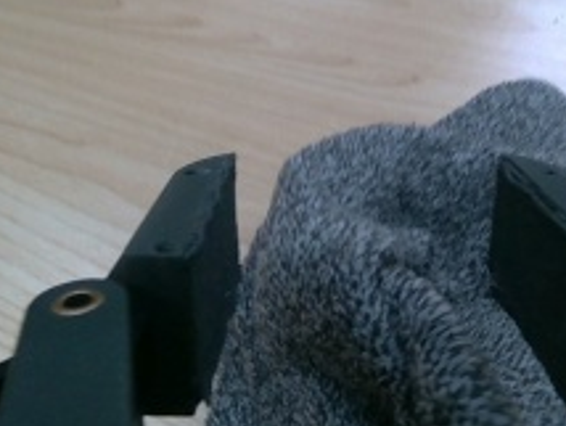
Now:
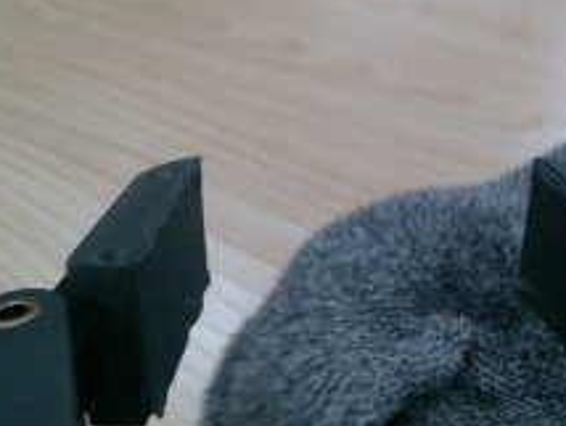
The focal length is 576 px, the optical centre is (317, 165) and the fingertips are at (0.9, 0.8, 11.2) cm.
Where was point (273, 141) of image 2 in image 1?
[174, 110]
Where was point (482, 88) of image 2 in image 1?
[364, 51]
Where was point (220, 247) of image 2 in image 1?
[132, 210]
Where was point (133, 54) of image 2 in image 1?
[29, 35]
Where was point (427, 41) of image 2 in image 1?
[313, 11]
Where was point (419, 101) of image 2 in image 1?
[307, 66]
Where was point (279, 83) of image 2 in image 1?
[176, 56]
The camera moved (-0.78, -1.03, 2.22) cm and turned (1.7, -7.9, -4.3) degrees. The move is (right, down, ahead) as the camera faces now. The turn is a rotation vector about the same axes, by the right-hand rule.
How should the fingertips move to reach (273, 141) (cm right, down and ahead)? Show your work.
Match in image 1: (174, 110)
Lens distortion: small
Without the rotation = (174, 110) rotated by (-1.7, 7.9, 4.3) degrees = (260, 121)
Shift in y = 121 - 141 = -20 px
Pixels from centre = 121 - 165 = -44 px
Depth = (focal length * move down - pixels from centre * move ahead) / shift = (576 * (-1.03) - (-44) * 2.22) / (-20) = (-593.28 - (-97.68)) / (-20) = -495.6 / (-20) = 24.8 cm
Right of the camera = (x - centre x) * depth / focal length = (273 - 317) * 24.8 / 576 = -1.9 cm
Down from the camera = (y - centre y) * depth / focal length = (141 - 165) * 24.8 / 576 = -1.0 cm
From the fingertips = (right, down, depth) - fingertips = (-1.9, -1.0, 24.8) - (0.9, 0.8, 11.2) = (-2.8, -1.8, 13.6) cm
Between the fingers? no
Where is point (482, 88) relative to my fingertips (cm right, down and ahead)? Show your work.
Match in image 1: (364, 51)
Lens distortion: small
Without the rotation = (364, 51) rotated by (-1.7, 7.9, 4.3) degrees = (453, 73)
Shift in x = 453 - 482 = -29 px
Pixels from centre = 453 - 317 = 136 px
Depth = (focal length * move right - pixels from centre * move ahead) / shift = (576 * (-0.78) - 136 * 2.22) / (-29) = (-449.28 - 301.92) / (-29) = -751.2 / (-29) = 25.9 cm
Right of the camera = (x - centre x) * depth / focal length = (482 - 317) * 25.9 / 576 = 7.4 cm
Down from the camera = (y - centre y) * depth / focal length = (88 - 165) * 25.9 / 576 = -3.5 cm
From the fingertips = (right, down, depth) - fingertips = (7.4, -3.5, 25.9) - (0.9, 0.8, 11.2) = (6.5, -4.3, 14.7) cm
Between the fingers? no
